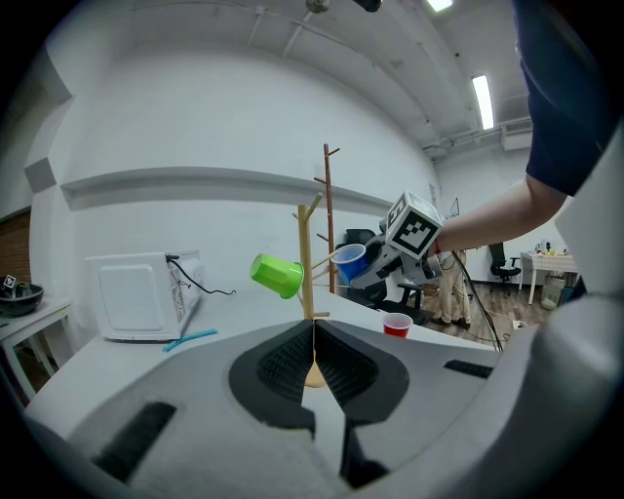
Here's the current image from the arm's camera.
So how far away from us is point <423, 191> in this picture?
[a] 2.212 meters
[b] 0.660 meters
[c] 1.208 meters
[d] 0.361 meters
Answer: a
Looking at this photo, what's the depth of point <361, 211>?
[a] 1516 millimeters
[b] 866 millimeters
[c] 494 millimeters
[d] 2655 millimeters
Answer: a
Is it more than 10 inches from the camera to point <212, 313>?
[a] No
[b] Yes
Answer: b
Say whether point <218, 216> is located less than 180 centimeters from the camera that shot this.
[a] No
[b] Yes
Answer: b
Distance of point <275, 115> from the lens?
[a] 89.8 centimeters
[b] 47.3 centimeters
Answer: a
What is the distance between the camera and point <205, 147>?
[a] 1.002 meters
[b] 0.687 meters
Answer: b
